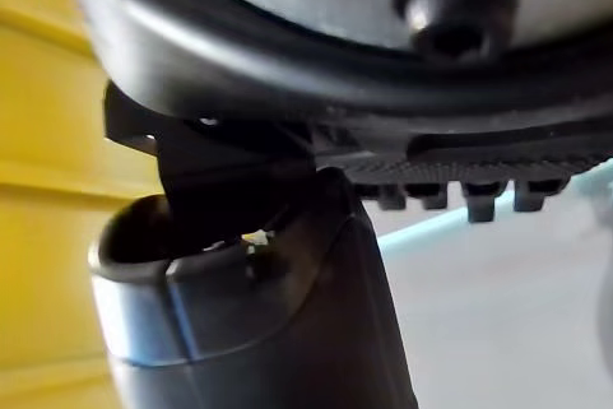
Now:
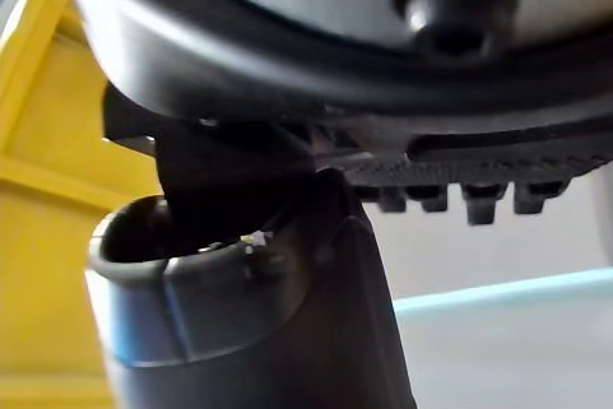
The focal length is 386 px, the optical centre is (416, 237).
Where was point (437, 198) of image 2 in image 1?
on the gripper
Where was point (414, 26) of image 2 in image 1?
moved
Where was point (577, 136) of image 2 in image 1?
on the gripper
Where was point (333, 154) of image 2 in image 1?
on the gripper
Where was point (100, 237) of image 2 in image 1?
on the gripper
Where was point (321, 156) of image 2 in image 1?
on the gripper
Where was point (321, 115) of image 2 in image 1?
on the gripper
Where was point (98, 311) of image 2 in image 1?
on the gripper
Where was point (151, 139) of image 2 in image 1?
on the gripper
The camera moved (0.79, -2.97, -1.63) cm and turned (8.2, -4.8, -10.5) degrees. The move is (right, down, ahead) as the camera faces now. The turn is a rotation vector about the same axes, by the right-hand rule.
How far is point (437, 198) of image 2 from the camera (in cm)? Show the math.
Same point in image 1: it moves with the camera, so can't triangulate
Depth ≈ 10.0 cm
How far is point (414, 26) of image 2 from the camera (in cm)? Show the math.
Same point in image 1: it moved, so can't triangulate
Depth ≈ 5.2 cm
